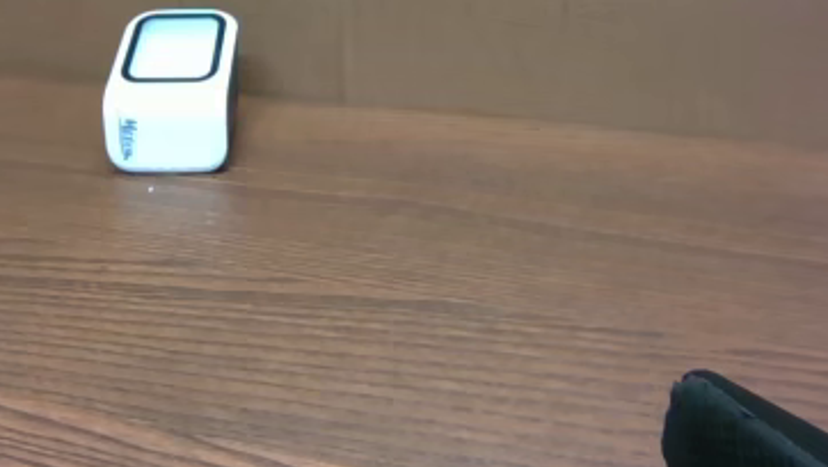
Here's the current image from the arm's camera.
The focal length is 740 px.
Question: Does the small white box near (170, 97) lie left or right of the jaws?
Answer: left

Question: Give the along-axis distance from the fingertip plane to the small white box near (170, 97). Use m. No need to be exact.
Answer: approximately 0.42 meters

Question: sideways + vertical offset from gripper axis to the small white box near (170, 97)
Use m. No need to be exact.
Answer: 0.10 meters to the left; 0.13 meters down

